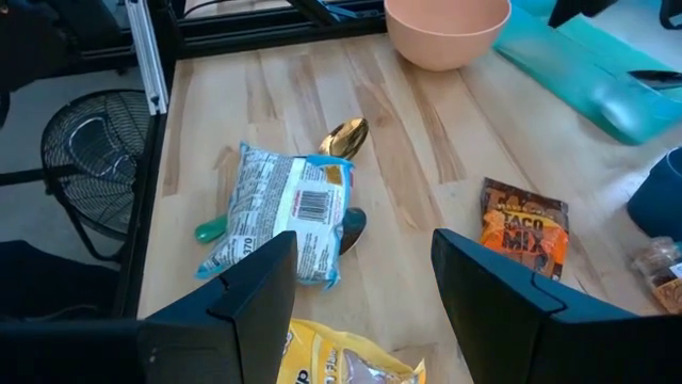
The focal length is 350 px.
Q: Relative to where the hand is now, is the orange taco mix packet left or right?
A: right
Q: hmm, the white snack bag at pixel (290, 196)... left of my hand or right?
A: left
Q: find the forward offset of the orange taco mix packet from the fingertips along the gripper's axis
Use mm.
A: 160 mm
Q: After a 250 mm push forward along its pointing axis, is the end effector still shy of the white snack bag? Return a boolean.
A: false
